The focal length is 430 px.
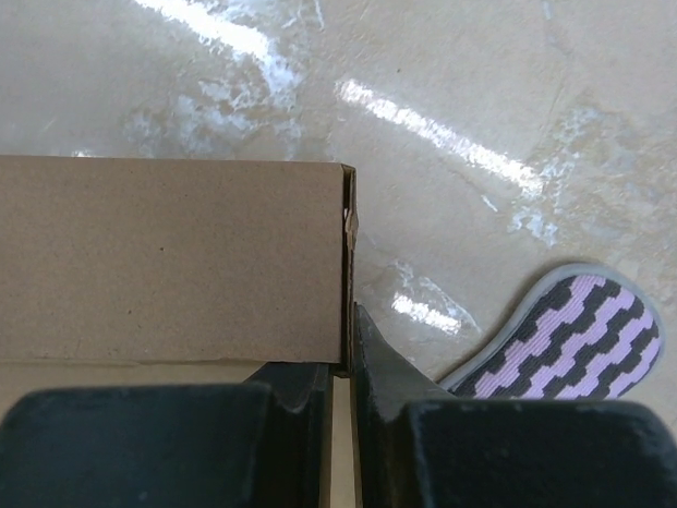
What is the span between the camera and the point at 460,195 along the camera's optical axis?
23.4 centimetres

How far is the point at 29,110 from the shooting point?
0.751 ft

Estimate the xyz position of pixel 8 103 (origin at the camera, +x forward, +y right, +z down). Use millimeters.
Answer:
(228, -175, -80)

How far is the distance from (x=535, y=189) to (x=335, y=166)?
16.5cm

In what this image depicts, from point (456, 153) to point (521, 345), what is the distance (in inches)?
4.42

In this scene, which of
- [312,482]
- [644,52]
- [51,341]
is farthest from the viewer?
[644,52]

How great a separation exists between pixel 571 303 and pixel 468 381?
7.2cm

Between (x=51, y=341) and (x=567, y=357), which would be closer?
(x=51, y=341)

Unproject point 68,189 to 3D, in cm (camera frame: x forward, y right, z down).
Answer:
(10.5, -6.6, -1.6)

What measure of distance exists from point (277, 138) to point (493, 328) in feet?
0.540

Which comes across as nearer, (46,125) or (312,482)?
(312,482)

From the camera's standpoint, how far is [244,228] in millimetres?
103

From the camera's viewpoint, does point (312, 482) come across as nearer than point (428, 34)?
Yes

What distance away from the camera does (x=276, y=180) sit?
0.107 meters

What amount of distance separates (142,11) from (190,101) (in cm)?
4.8

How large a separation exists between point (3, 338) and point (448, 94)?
20.9 cm

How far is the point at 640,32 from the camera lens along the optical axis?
0.212 metres

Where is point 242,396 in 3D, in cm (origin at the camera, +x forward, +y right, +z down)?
(3.4, -0.8, 1.1)

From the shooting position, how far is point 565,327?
0.231 metres

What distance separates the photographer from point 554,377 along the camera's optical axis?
0.781 feet

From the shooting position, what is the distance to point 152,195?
0.105m

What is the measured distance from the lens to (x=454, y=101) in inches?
8.75

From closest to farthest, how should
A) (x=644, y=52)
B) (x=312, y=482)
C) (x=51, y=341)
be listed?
(x=312, y=482) → (x=51, y=341) → (x=644, y=52)
